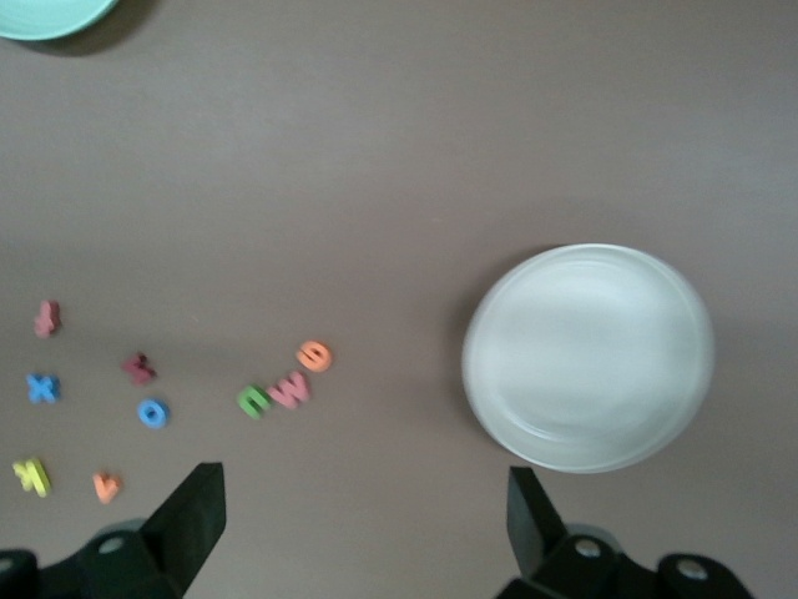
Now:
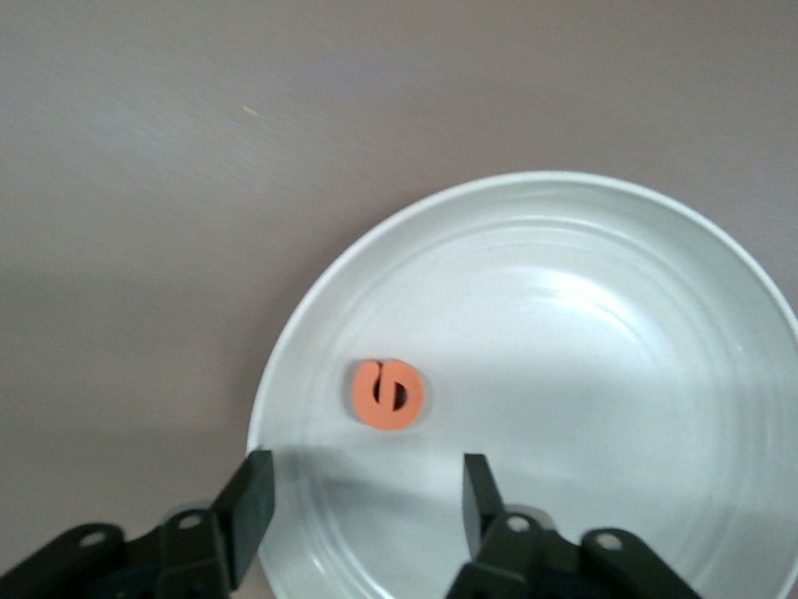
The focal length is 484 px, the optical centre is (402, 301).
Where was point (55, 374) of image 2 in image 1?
[358, 334]
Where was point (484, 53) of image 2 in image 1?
[534, 182]
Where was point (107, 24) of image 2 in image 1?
[371, 187]
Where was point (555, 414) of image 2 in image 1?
[572, 338]
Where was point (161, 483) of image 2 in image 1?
[403, 376]
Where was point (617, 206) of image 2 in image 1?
[595, 250]
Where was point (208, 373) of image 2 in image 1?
[421, 330]
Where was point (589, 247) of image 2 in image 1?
[584, 266]
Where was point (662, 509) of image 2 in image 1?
[623, 377]
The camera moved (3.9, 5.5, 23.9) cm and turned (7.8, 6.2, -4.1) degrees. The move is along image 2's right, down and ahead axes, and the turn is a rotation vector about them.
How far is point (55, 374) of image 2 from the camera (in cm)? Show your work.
In image 1: (358, 334)
Lens distortion: small
With the camera's turn undone = (358, 334) rotated by (-7.8, -6.2, 4.1) degrees = (298, 397)
Disparity in x = 298 - 55 = 243 px
Pixels from centre = 298 - 402 = -104 px
Depth = (focal length · move right - pixels from centre · move ahead) / disparity = (484 · 3.9 - (-104) · 23.9) / 243 = (1887.6 - (-2485.6)) / 243 = 4373.2 / 243 = 18.0 cm
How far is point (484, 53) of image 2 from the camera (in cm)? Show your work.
In image 1: (534, 182)
Lens distortion: small
With the camera's turn undone = (534, 182) rotated by (-7.8, -6.2, 4.1) degrees = (482, 259)
Disparity in y = 259 - 53 = 206 px
Pixels from centre = 259 - 301 = -42 px
Depth = (focal length · move down - pixels from centre · move ahead) / disparity = (484 · 5.5 - (-42) · 23.9) / 206 = (2662 - (-1003.8)) / 206 = 3665.8 / 206 = 17.8 cm
